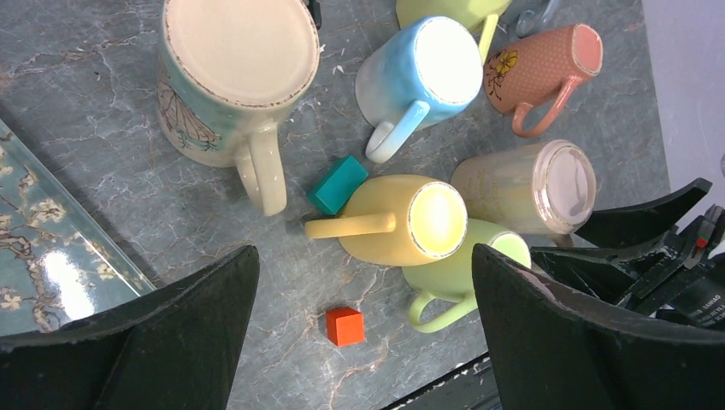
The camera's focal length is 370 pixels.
The pink patterned mug at (537, 70) has a width of 82 millimeters.
The vector from the pink patterned mug at (537, 70) to the flowered tray at (68, 275) has a length of 442 millimeters.
Between the cream mug at (240, 55) and the pink patterned mug at (537, 70), the more distant from the lens is the pink patterned mug.
The flowered tray appears at a camera distance of 246 millimeters.
